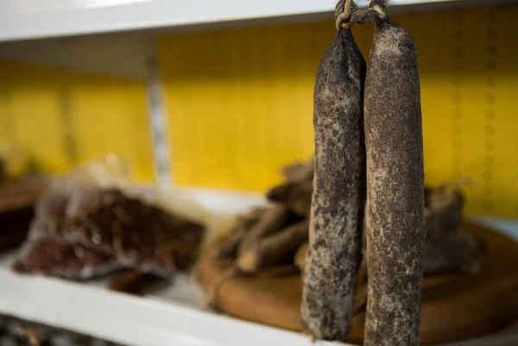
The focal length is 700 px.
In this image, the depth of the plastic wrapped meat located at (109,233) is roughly 1060 millimetres.
